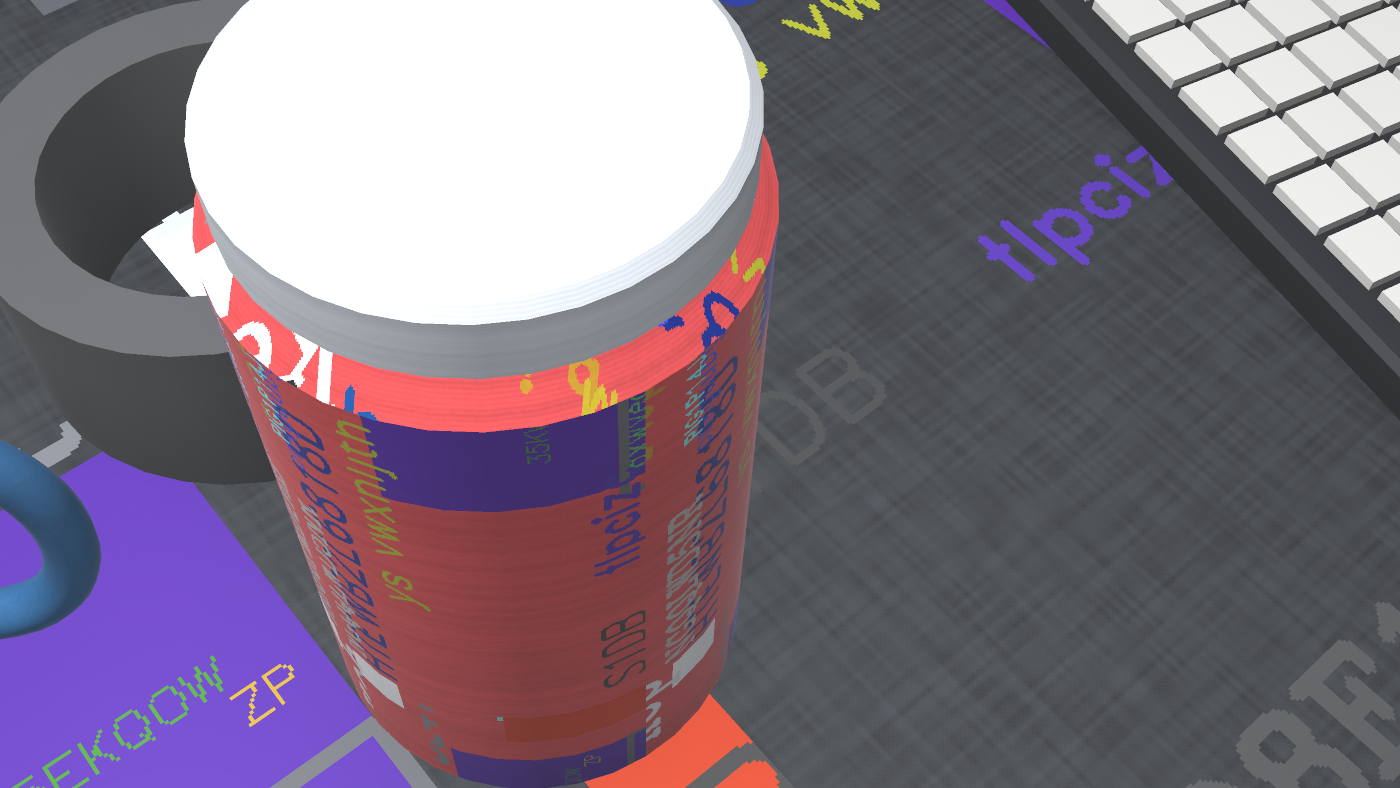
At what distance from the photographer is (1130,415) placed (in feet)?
1.175

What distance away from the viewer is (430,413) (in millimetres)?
193

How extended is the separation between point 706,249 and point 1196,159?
0.237 metres

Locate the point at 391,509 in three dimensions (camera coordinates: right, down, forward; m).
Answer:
(-0.043, 0.016, 0.213)

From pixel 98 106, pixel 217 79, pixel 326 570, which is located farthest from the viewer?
pixel 98 106

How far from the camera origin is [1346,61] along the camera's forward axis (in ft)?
1.330

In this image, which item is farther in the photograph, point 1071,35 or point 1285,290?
point 1071,35

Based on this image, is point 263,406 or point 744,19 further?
point 744,19

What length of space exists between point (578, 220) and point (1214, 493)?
0.690 ft

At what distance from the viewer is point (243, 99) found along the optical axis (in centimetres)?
19.9

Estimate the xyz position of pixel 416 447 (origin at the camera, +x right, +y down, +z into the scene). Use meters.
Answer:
(-0.037, 0.007, 0.198)

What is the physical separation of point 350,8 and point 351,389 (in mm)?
54

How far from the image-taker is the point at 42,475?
0.258m

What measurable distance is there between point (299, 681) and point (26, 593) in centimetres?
5.6

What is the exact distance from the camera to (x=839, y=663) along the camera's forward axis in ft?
1.048

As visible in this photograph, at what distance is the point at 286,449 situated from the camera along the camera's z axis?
218 millimetres

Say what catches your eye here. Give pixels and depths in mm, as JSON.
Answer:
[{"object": "jar", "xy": [500, 350], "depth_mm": 186}]

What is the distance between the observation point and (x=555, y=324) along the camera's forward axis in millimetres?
184
